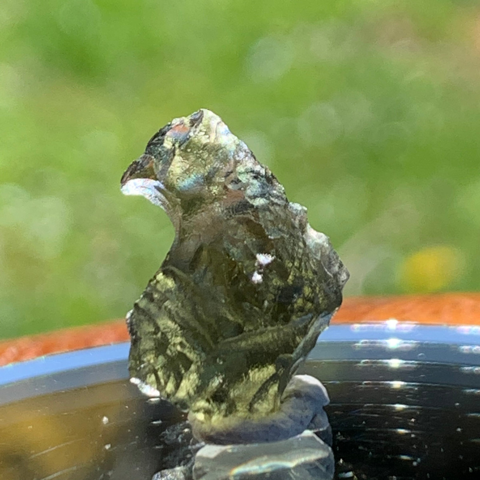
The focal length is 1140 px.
### Can you estimate how far the raw moldavite specimen located at [227, 280] is from pixel [154, 379]?
0.7 cm

### If I drew a straight line from pixel [178, 206] to pixel [36, 365], how long would it be?
2.0 cm

### Work out how far the raw moldavite specimen is from the camera's viewpoint.
(1) 12.2 cm
(2) 6.5 cm
(3) 22.8 cm
2

### From this vantage point, how far off is pixel [154, 379]?
(1) 1.6 cm
(2) 13.4 cm
(3) 6.6 cm
(4) 3.3 cm
3

### From the camera, how far is pixel [36, 365]?
(1) 4.0 cm
(2) 7.9 cm
(3) 15.4 cm
(4) 30.4 cm
2

### Find the depth of pixel [178, 206].
(1) 13.6 cm
(2) 6.6 cm
2

### What's the z-distance of pixel [160, 407] from the camera?
(1) 7.3 cm
(2) 4.4 cm
1

